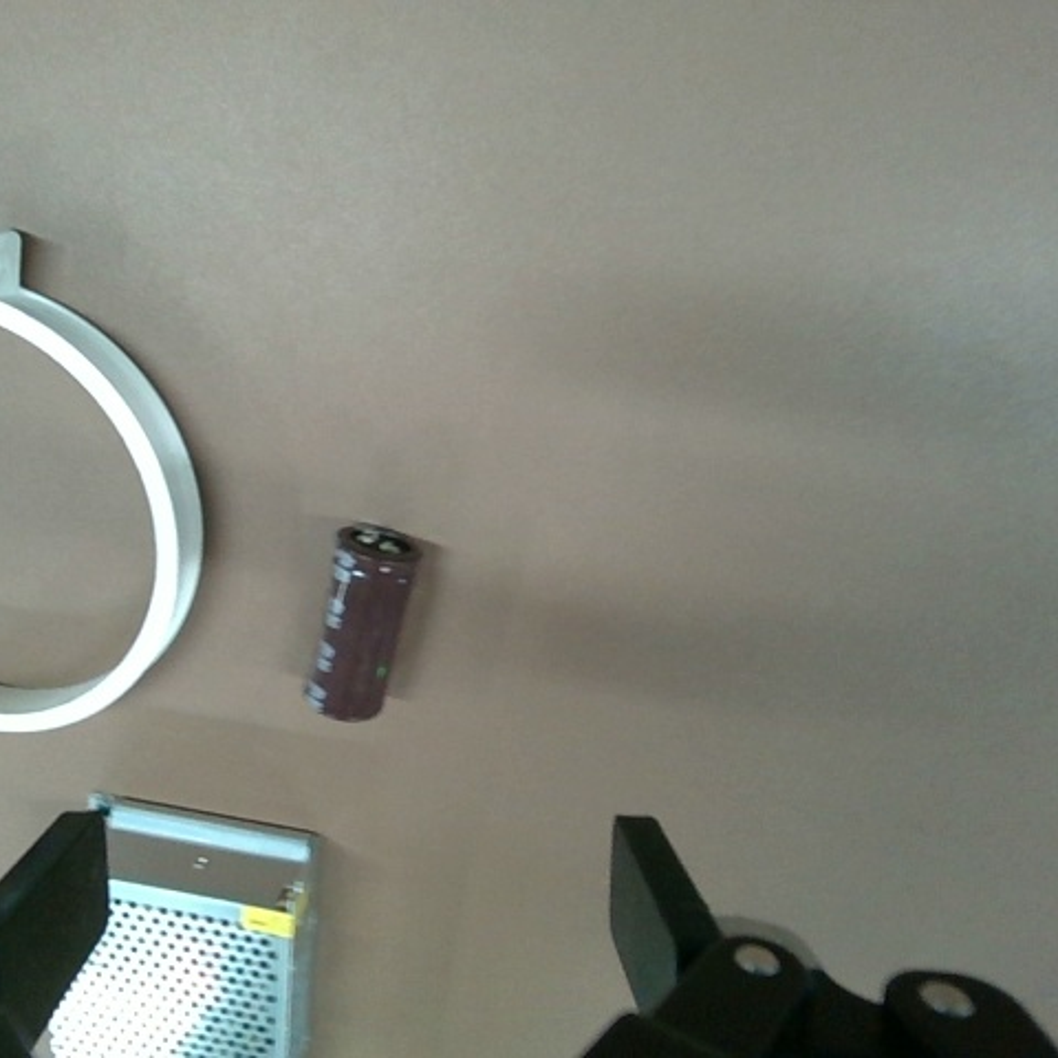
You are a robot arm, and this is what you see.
### How much is the width of the electrolytic capacitor in centimetres? Just the number.
2.5

### What's the span of the electrolytic capacitor along its longest direction in centimetres? Just the number.
6.6

### Looking at this photo, what's the depth of the perforated metal power supply in centimetres? Just the number.
31.9

### I need the actual distance from the perforated metal power supply near column 188, row 951 to the electrolytic capacitor near column 362, row 622, not the on-screen one. Answer in centimetres. Just the number.
15.0

